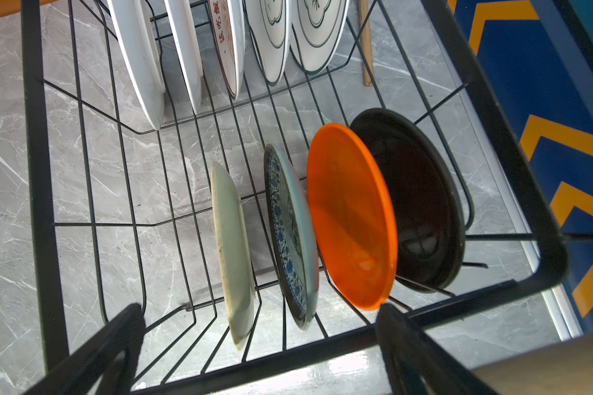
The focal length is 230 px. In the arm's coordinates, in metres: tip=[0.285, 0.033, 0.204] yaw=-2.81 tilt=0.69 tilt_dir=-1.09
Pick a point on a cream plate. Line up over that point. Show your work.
Cream plate: at (129, 7)
Spot straight below the gripper: (279, 264)
Gap right in the image ≈ -0.119 m
Gap up in the image ≈ 0.212 m
Image right, in the arm's axes = (cos(yaw), sin(yaw)) = (cos(-2.81), sin(-2.81)) = (-0.946, -0.326)
Image up, in the arm's axes = (-sin(yaw), cos(yaw)) = (0.326, -0.946)
Move = gap right * image right + gap up * image up = -0.119 * (-0.946, -0.326) + 0.212 * (0.326, -0.946) = (0.182, -0.162) m
New position = tip + move = (0.285, 0.033) + (0.182, -0.162) = (0.467, -0.129) m
Distance to move = sqrt(0.182^2 + (-0.162)^2) = 0.244 m
Lined up already (within 0.02 m)? 0.244 >= 0.02, so no
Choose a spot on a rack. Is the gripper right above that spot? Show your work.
Rack: at (460, 306)
Spot straight below the gripper: (279, 264)
Gap right in the image ≈ 0.104 m
Gap up in the image ≈ -0.005 m
Image right, in the arm's axes = (cos(yaw), sin(yaw)) = (cos(-2.81), sin(-2.81)) = (-0.946, -0.326)
Image up, in the arm's axes = (-sin(yaw), cos(yaw)) = (0.326, -0.946)
Move = gap right * image right + gap up * image up = 0.104 * (-0.946, -0.326) + (-0.005) * (0.326, -0.946) = (-0.100, -0.029) m
New position = tip + move = (0.285, 0.033) + (-0.100, -0.029) = (0.185, 0.004) m
Distance to move = sqrt((-0.100)^2 + (-0.029)^2) = 0.104 m
Lined up (within 0.02 m)? 0.104 >= 0.02, so no
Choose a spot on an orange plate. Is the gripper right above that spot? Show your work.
Orange plate: at (365, 227)
Spot straight below the gripper: (279, 264)
Gap right in the image ≈ 0.076 m
Gap up in the image ≈ 0.037 m
Image right, in the arm's axes = (cos(yaw), sin(yaw)) = (cos(-2.81), sin(-2.81)) = (-0.946, -0.326)
Image up, in the arm's axes = (-sin(yaw), cos(yaw)) = (0.326, -0.946)
Move = gap right * image right + gap up * image up = 0.076 * (-0.946, -0.326) + 0.037 * (0.326, -0.946) = (-0.060, -0.060) m
New position = tip + move = (0.285, 0.033) + (-0.060, -0.060) = (0.225, -0.027) m
Distance to move = sqrt((-0.060)^2 + (-0.060)^2) = 0.085 m
Lined up (within 0.02 m)? 0.085 >= 0.02, so no
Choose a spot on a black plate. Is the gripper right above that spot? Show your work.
Black plate: at (415, 171)
Spot straight below the gripper: (279, 264)
Gap right in the image ≈ 0.104 m
Gap up in the image ≈ 0.072 m
Image right, in the arm's axes = (cos(yaw), sin(yaw)) = (cos(-2.81), sin(-2.81)) = (-0.946, -0.326)
Image up, in the arm's axes = (-sin(yaw), cos(yaw)) = (0.326, -0.946)
Move = gap right * image right + gap up * image up = 0.104 * (-0.946, -0.326) + 0.072 * (0.326, -0.946) = (-0.075, -0.102) m
New position = tip + move = (0.285, 0.033) + (-0.075, -0.102) = (0.210, -0.069) m
Distance to move = sqrt((-0.075)^2 + (-0.102)^2) = 0.127 m
Lined up (within 0.02 m)? 0.127 >= 0.02, so no
